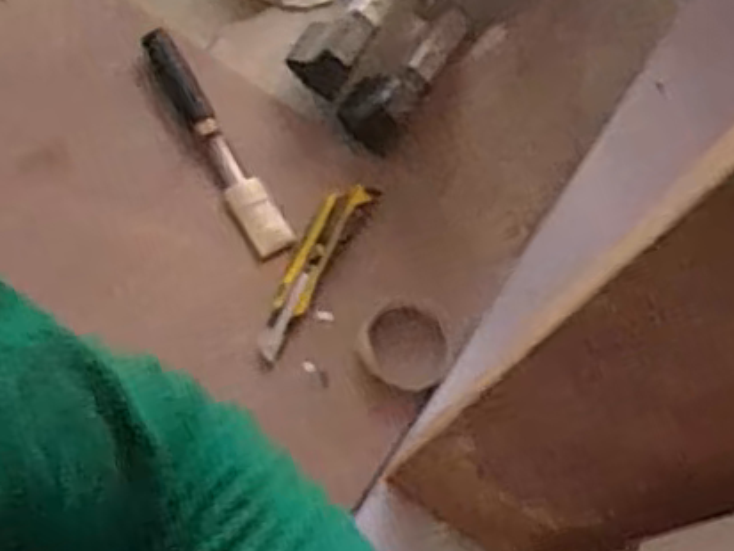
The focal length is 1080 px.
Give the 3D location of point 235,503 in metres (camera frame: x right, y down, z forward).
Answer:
(-0.043, 0.075, 0.353)

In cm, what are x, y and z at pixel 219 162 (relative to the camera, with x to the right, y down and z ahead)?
(-14.1, -10.8, 102.6)

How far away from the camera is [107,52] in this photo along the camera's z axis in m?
1.05

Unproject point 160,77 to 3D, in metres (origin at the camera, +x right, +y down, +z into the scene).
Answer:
(-0.197, -0.190, 1.025)

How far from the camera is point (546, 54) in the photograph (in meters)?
1.04

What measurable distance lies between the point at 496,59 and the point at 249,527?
771 mm

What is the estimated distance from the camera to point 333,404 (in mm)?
971

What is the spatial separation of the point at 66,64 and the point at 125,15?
3.98 inches

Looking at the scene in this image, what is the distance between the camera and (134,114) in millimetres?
1028

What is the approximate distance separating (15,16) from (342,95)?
338mm

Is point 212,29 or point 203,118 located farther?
point 212,29

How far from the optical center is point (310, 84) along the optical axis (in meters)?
1.03

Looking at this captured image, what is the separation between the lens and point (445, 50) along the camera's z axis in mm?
1062

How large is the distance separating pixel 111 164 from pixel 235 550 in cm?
72.9

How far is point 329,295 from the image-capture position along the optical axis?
998 millimetres

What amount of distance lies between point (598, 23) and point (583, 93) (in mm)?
69

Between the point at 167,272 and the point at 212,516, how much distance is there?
2.186 ft

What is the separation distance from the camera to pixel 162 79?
3.364 feet

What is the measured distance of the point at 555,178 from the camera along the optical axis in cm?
105.9

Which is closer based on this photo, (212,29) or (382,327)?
(382,327)
